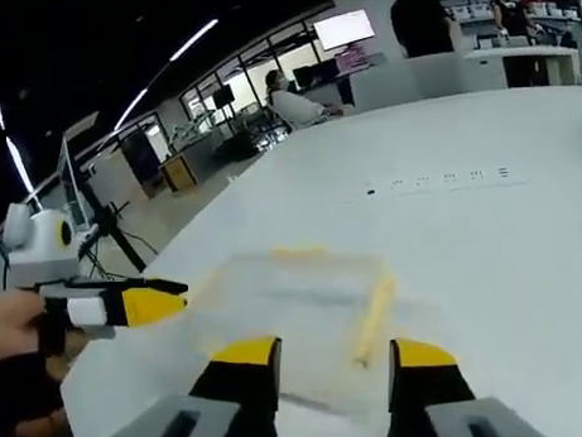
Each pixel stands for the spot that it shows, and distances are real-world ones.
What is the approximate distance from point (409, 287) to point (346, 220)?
0.155m

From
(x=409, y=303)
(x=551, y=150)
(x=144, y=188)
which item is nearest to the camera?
(x=409, y=303)

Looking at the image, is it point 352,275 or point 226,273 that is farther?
point 226,273

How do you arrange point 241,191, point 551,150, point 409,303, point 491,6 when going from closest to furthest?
point 409,303, point 551,150, point 241,191, point 491,6

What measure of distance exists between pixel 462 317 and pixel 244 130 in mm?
4694

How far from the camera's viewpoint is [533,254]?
0.168 meters

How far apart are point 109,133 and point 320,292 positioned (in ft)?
20.853

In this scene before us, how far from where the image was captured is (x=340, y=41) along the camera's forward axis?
2.204 metres

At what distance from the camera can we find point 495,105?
1.511 feet

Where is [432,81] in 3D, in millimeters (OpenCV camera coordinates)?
(470, -474, 726)

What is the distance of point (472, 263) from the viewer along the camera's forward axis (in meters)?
0.205

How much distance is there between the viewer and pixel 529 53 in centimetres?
143.7

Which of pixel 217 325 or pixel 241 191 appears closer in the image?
pixel 217 325

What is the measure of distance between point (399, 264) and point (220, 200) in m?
0.554

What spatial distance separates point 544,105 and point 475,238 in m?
0.489

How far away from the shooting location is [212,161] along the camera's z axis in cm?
449.4

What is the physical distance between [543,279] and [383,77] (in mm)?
887

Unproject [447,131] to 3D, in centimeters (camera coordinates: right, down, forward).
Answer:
(31.1, -17.6, 44.7)

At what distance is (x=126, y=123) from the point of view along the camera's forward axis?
493.1cm

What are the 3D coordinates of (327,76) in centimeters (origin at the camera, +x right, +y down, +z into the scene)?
(53.3, -231.4, 385.5)

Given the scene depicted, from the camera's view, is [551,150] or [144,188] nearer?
[551,150]

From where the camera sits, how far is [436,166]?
0.367 metres

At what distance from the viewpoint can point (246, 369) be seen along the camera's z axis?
0.280 ft
